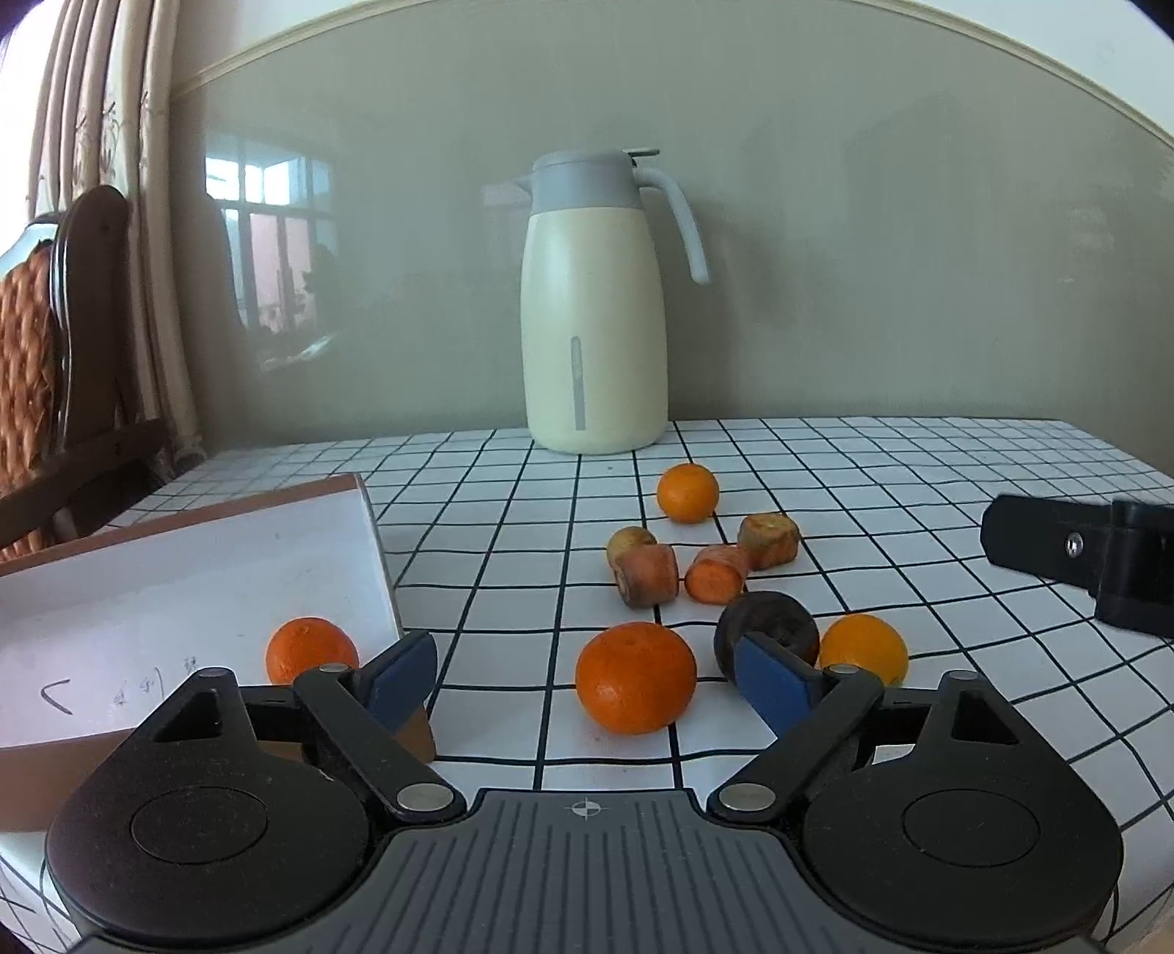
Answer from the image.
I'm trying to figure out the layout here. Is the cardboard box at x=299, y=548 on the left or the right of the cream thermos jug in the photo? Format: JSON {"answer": "left"}
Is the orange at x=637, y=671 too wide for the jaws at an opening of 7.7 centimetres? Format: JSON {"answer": false}
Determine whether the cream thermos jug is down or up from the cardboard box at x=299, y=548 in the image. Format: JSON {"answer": "up"}
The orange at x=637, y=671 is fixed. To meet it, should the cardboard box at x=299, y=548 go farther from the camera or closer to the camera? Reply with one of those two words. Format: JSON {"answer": "closer"}
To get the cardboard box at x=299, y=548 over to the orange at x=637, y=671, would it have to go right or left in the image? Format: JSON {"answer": "right"}
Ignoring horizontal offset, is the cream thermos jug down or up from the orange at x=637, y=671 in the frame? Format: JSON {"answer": "up"}
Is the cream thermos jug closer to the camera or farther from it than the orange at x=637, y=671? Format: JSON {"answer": "farther"}
